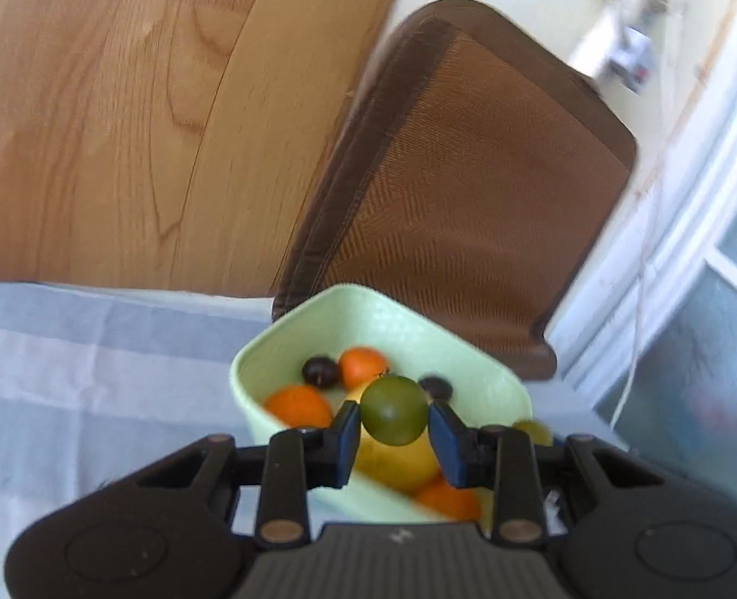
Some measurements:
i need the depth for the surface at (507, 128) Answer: 29.7 centimetres.
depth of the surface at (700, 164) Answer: 39.8 centimetres.
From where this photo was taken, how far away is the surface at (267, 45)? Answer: 21.8 centimetres.
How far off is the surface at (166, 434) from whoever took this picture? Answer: 19.5 centimetres.
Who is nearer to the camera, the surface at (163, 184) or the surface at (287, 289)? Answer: The surface at (163, 184).
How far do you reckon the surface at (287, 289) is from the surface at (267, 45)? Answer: 19.4 centimetres.
